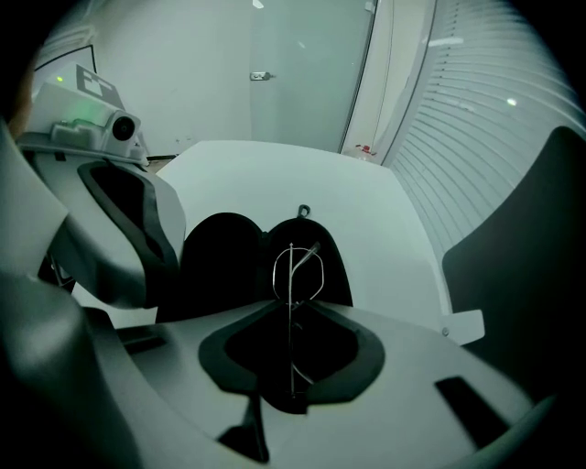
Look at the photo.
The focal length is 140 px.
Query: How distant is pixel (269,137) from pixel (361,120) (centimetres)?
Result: approx 79.2 cm
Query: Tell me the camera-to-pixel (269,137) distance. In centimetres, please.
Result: It's about 104.9 cm away.
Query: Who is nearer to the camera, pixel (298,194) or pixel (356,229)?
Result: Pixel (356,229) is closer.
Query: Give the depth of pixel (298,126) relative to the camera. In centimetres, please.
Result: Its depth is about 94.7 cm.
